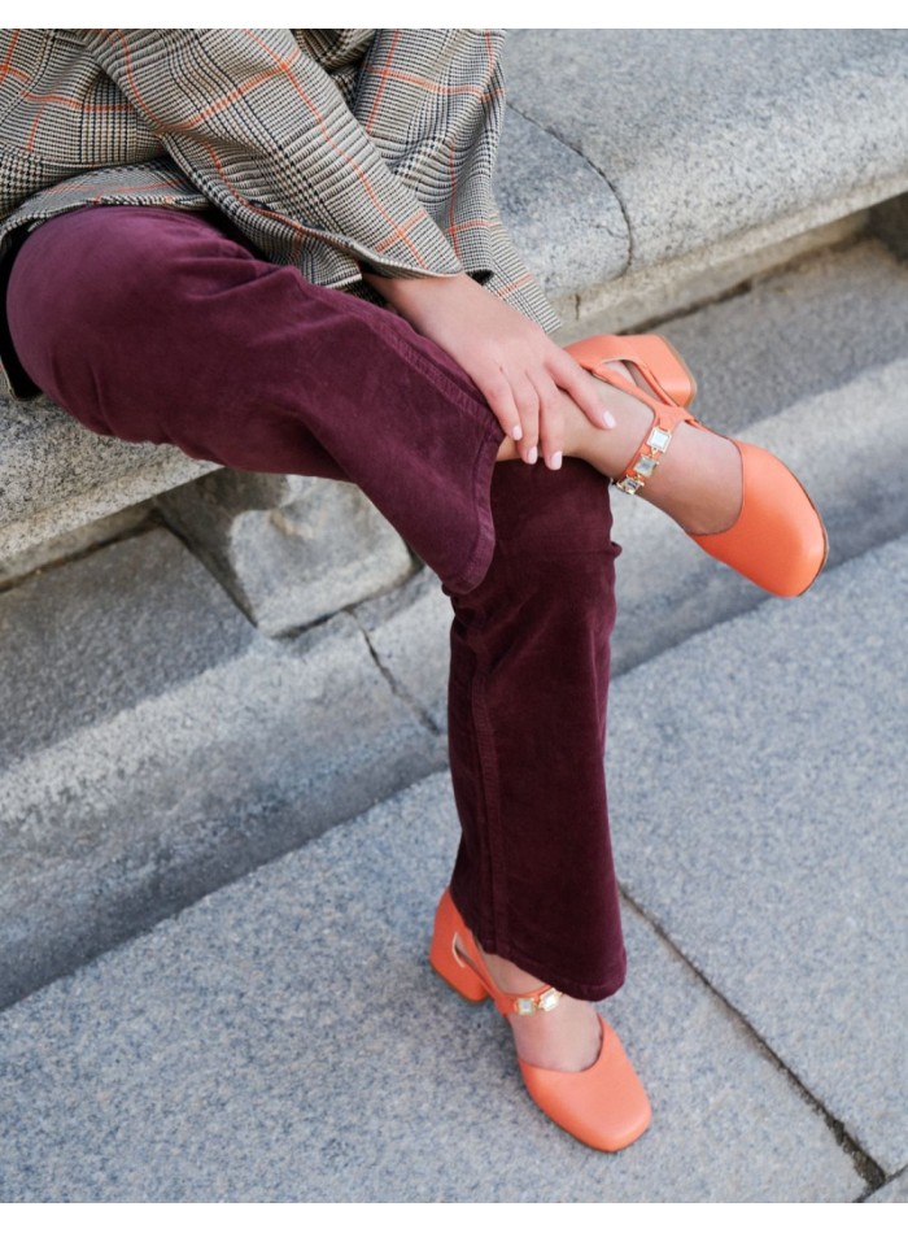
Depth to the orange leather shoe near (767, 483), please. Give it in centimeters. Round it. 184 centimeters
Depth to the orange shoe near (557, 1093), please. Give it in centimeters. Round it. 191 centimeters
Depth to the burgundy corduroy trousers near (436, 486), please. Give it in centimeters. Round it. 165 centimeters
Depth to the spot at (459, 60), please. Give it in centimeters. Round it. 189 centimeters
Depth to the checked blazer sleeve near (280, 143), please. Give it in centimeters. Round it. 175 centimeters
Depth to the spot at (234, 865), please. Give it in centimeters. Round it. 215 centimeters
